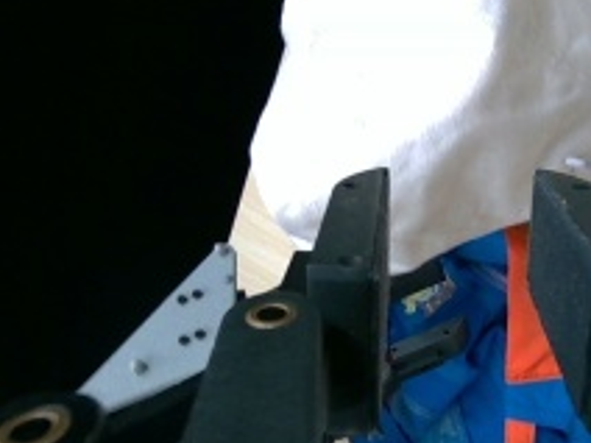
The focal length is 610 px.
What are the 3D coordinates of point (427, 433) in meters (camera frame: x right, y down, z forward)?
(0.080, 0.126, 0.361)

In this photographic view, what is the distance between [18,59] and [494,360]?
0.738 metres

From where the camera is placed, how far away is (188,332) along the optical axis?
272 millimetres

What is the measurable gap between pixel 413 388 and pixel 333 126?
187 mm

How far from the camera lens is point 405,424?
36.7 centimetres

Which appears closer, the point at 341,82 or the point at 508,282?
the point at 341,82

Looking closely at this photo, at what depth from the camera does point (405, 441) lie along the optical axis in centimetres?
36.9

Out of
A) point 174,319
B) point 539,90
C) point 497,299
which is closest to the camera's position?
point 539,90

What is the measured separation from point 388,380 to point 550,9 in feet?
0.604

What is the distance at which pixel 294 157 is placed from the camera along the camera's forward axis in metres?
0.246

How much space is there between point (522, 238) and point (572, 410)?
88 mm

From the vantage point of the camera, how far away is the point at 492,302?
32.4cm

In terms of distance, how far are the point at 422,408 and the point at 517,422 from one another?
71 mm

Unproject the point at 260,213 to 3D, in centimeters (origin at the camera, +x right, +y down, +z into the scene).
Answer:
(-3.0, -0.9, 59.3)

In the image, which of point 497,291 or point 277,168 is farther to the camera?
point 497,291

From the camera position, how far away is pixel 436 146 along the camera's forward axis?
0.737 feet

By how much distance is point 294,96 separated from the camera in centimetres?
25.5

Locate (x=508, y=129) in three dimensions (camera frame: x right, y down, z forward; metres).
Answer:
(0.086, -0.037, 0.234)

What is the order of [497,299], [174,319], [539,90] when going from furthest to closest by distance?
[497,299], [174,319], [539,90]

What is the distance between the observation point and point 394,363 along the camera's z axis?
290 mm

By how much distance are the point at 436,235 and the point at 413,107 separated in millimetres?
60

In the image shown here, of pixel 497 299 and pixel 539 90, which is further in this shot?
pixel 497 299

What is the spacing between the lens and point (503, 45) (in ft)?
0.702
